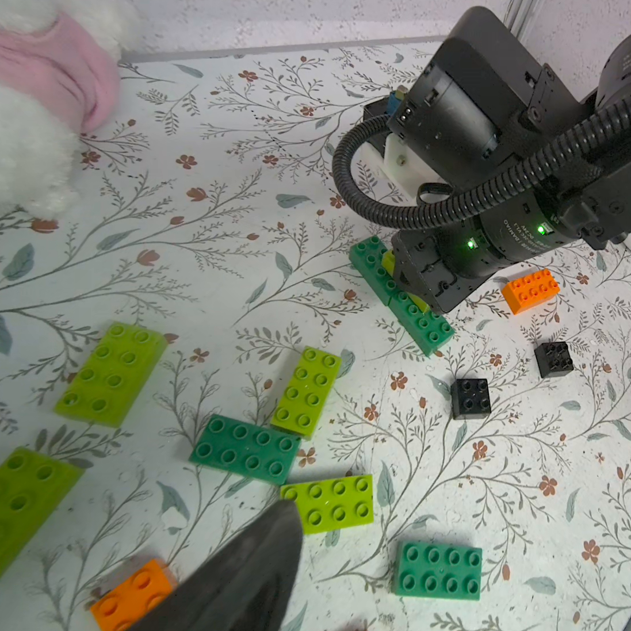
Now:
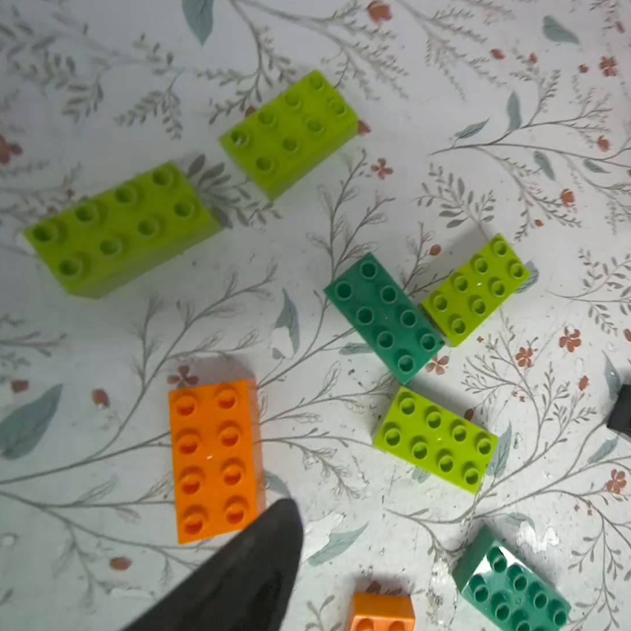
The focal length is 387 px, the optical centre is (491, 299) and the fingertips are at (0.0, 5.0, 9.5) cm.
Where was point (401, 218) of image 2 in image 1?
[231, 378]
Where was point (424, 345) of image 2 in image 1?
[284, 448]
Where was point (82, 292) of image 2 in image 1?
out of view
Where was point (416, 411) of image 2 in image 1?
[299, 494]
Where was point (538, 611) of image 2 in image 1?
[457, 566]
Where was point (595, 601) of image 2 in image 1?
[507, 538]
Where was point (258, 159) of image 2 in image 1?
[93, 404]
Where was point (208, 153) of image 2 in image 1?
[47, 426]
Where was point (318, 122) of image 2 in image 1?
[131, 354]
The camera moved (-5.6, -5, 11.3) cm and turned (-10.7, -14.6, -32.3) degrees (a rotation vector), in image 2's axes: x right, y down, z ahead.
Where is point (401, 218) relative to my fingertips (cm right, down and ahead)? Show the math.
Same point in image 1: (231, 378)
Lens distortion: small, but non-square pixels can throw off triangulation
Estimated depth ≈ 23.5 cm
Right of the camera ≈ -5.4 cm
Down from the camera ≈ -4.6 cm
Offset = (right, down, depth) − fingertips = (-5.4, -4.6, 23.5) − (0.0, 5.0, 9.5) = (-5.4, -9.6, 14.0) cm
Would closing now pinch that exact spot? no
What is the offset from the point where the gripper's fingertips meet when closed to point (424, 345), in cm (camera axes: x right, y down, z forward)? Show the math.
Same point in image 1: (284, 448)
Lens distortion: small, but non-square pixels can throw off triangulation
Estimated depth ≈ 21.1 cm
Right of the camera = (x − centre x) × depth ÷ focal length = (424 − 491) × 21.1 ÷ 387 = -3.7 cm
Down from the camera = (y − centre y) × depth ÷ focal length = (345 − 299) × 21.1 ÷ 387 = 2.5 cm
Offset = (right, down, depth) − fingertips = (-3.7, 2.5, 21.1) − (0.0, 5.0, 9.5) = (-3.7, -2.5, 11.6) cm
Would closing now pinch that exact spot? no
